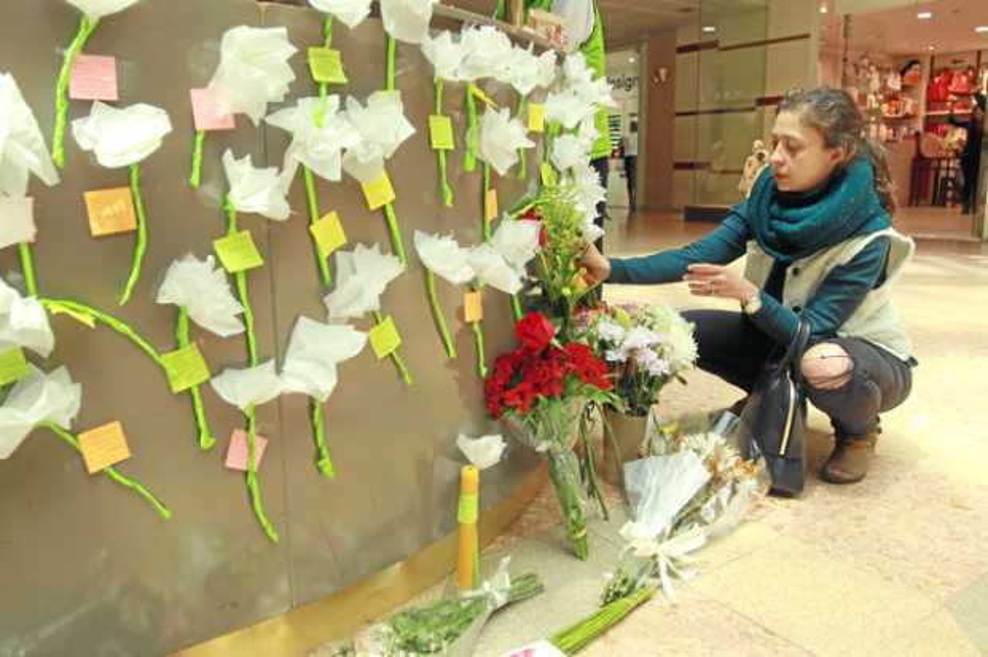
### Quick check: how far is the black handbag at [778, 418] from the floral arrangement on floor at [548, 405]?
~0.66 metres

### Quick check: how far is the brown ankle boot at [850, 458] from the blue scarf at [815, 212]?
~0.63 metres

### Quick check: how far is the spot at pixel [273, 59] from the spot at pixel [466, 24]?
~0.51 metres

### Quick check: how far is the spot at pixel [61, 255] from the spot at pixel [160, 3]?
~0.44 metres

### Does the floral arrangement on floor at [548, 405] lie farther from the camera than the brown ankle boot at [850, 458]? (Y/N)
N

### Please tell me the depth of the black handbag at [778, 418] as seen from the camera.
~2.77 metres

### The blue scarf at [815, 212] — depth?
~2.77 metres

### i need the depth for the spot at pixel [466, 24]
~2.30 metres

